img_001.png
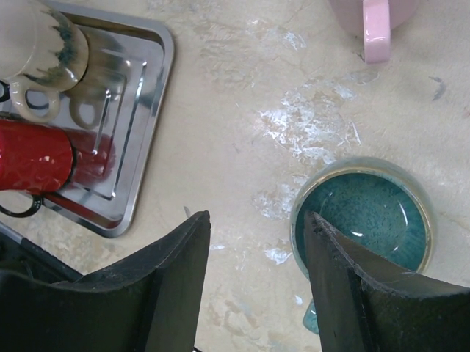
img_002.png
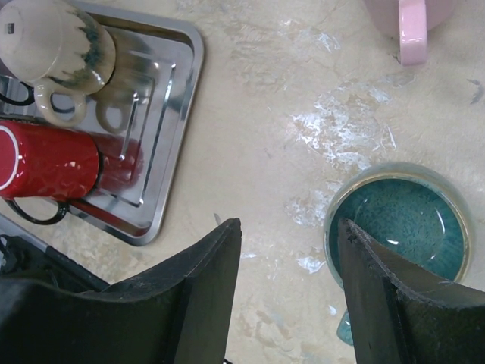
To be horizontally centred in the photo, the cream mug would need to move right.
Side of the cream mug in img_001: left.
